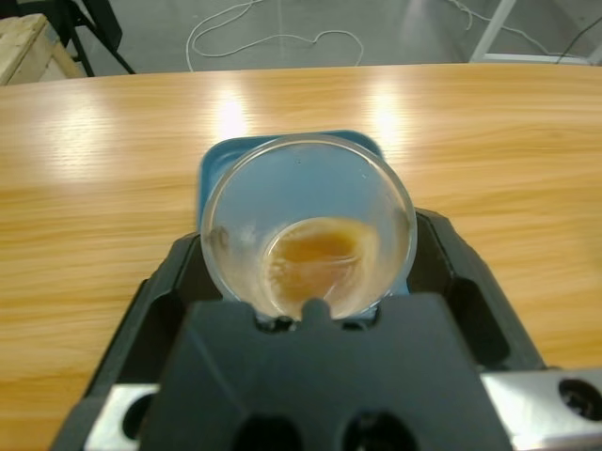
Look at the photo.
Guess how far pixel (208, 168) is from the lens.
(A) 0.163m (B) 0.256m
(B)
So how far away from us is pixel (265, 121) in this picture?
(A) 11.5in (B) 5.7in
(A)
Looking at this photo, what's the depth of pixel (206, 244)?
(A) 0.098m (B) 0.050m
(A)
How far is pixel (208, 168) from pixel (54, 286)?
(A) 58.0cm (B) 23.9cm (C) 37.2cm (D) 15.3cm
(D)
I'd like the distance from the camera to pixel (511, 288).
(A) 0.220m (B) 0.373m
(A)
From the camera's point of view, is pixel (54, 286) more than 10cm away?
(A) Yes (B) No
(A)
